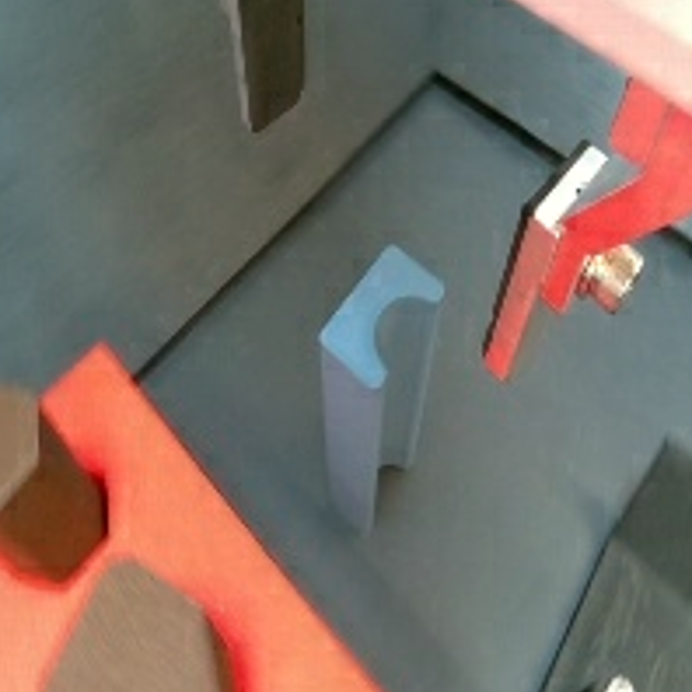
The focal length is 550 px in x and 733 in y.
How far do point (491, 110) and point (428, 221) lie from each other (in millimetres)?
85

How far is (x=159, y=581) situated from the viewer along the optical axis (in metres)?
0.141

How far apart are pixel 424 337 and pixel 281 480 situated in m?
0.102

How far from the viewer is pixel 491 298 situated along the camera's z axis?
11.91 inches

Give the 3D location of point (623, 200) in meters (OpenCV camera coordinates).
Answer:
(0.049, -0.019, 0.096)

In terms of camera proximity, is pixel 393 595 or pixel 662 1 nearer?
pixel 662 1

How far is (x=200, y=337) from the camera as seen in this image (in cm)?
29.3

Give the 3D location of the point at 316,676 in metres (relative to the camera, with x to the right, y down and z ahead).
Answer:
(-0.010, 0.079, 0.178)

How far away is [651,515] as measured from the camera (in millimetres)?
231

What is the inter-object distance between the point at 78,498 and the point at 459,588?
0.155 metres

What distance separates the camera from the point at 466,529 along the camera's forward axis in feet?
0.818

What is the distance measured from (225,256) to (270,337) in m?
0.042

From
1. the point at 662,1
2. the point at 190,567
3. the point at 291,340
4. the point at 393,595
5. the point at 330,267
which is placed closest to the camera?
the point at 662,1

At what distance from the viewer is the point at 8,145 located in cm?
23.7

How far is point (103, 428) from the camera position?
0.215 meters

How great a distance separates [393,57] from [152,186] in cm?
17.2

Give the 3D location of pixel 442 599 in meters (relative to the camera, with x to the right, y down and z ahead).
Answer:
(0.041, 0.081, 0.237)

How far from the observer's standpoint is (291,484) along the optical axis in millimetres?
258

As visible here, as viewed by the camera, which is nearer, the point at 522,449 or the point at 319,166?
the point at 522,449

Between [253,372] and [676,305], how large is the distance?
0.761 feet

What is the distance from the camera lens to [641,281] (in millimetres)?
307

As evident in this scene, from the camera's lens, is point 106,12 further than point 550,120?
No

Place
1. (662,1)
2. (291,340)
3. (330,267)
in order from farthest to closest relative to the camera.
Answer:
(330,267), (291,340), (662,1)
